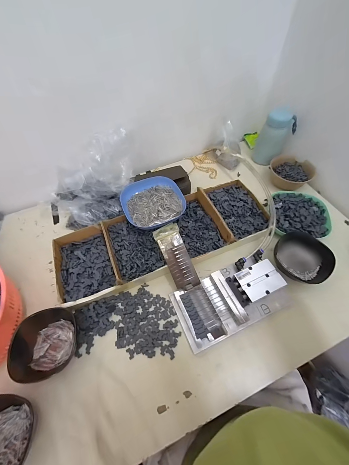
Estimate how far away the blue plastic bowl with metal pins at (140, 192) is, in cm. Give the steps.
Opposite edges: (124, 214), (182, 193)
Actual size: about 15.2 cm
Size in the image = sqrt((182 - 124)^2 + (214 - 193)^2) = 62 px
Focal length: about 200 px
Distance from the camera = focal length * actual size / size in the image = 200 * 15.2 / 62 = 49.0 cm
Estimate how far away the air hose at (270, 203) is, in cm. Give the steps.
Opposite edges: (224, 147), (243, 267)
Actual size: about 30.6 cm
Size in the image = sqrt((243 - 224)^2 + (267 - 147)^2) = 121 px
Distance from the camera = focal length * actual size / size in the image = 200 * 30.6 / 121 = 50.6 cm
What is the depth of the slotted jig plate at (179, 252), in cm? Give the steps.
Opposite edges: (164, 226), (189, 289)
Actual size: about 14.2 cm
Size in the image = sqrt((189 - 164)^2 + (289 - 226)^2) = 68 px
Distance from the camera = focal length * actual size / size in the image = 200 * 14.2 / 68 = 41.8 cm
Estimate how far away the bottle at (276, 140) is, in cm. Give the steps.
Opposite edges: (287, 109), (260, 165)
Actual size: about 18.2 cm
Size in the image = sqrt((287 - 260)^2 + (165 - 109)^2) = 62 px
Distance from the camera = focal length * actual size / size in the image = 200 * 18.2 / 62 = 58.7 cm
